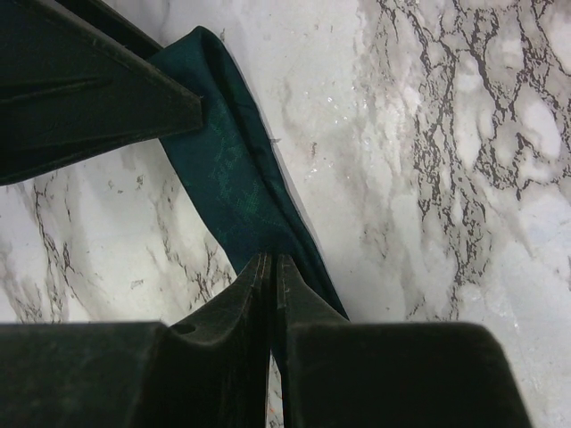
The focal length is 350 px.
camera-to-point at (456, 61) distance:
5 inches
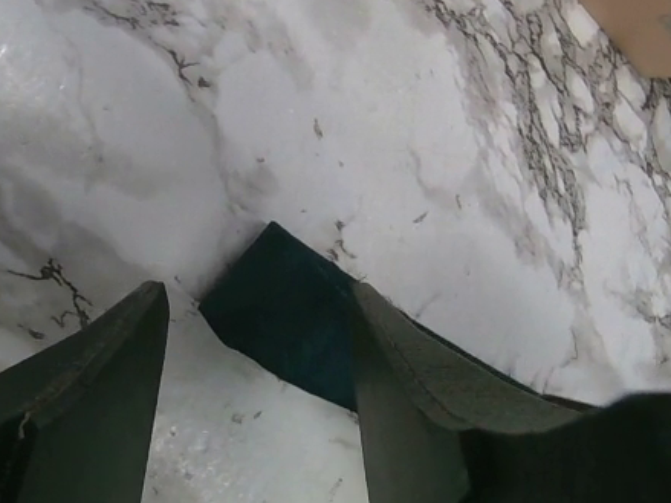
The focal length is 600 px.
camera-to-point at (100, 459) distance:
4 inches
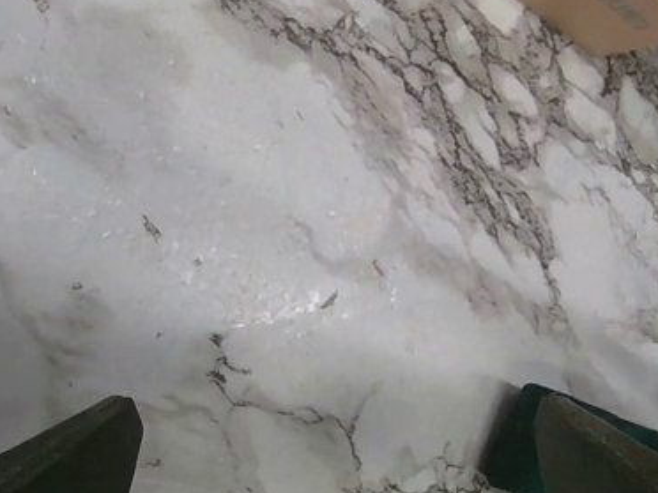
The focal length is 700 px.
camera-to-point at (436, 161) distance:
9 inches
